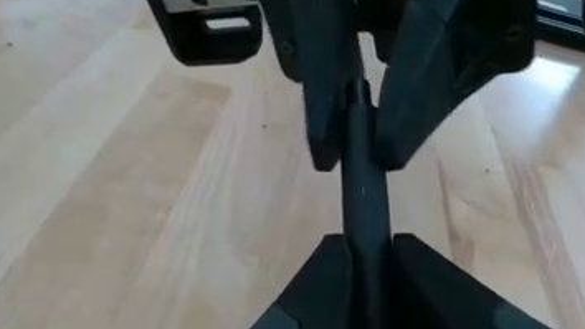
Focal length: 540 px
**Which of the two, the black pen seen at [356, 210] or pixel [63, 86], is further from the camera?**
Pixel [63, 86]

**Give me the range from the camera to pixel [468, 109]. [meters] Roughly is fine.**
0.40 m

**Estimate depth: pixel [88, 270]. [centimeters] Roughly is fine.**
22 cm

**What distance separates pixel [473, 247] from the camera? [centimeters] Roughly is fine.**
28 cm

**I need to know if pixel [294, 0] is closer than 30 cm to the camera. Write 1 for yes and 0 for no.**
1

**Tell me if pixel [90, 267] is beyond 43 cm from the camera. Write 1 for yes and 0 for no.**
0

